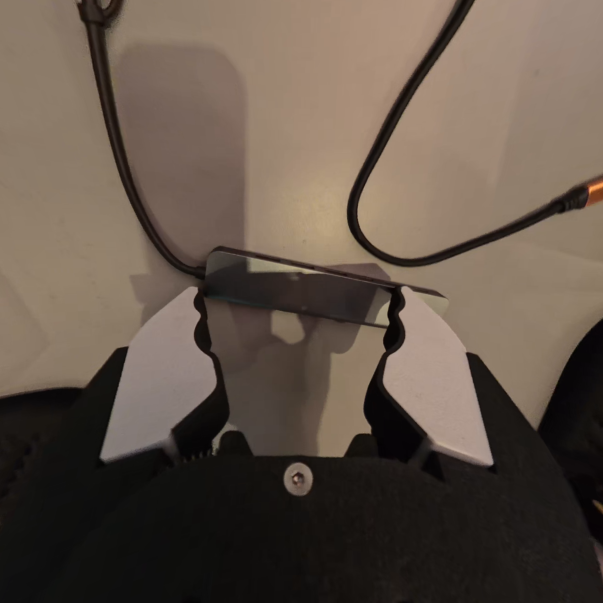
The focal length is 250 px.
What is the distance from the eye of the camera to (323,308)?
14.2cm

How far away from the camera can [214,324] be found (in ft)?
0.491

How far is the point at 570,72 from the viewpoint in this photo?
11.1cm

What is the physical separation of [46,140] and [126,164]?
3.1 centimetres

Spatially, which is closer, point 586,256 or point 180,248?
point 180,248

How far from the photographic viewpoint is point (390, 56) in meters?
0.103

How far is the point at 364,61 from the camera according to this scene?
0.103 meters

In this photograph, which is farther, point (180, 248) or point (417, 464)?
point (180, 248)

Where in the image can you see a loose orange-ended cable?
[584,199]

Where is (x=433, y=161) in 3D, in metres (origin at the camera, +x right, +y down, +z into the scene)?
(0.064, -0.068, 0.122)

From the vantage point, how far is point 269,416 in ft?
0.619

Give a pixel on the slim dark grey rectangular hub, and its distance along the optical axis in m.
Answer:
(293,287), 0.135 m

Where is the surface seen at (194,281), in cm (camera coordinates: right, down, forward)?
(-5.8, -1.1, 13.7)

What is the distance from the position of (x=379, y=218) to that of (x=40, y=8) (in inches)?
5.94

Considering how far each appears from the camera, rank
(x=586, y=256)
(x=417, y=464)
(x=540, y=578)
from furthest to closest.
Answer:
(x=586, y=256) → (x=417, y=464) → (x=540, y=578)

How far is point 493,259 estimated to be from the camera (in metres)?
0.148

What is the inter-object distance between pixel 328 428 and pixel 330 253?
14.2 cm

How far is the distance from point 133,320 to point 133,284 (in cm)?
2.3

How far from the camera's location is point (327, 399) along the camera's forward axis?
0.612ft
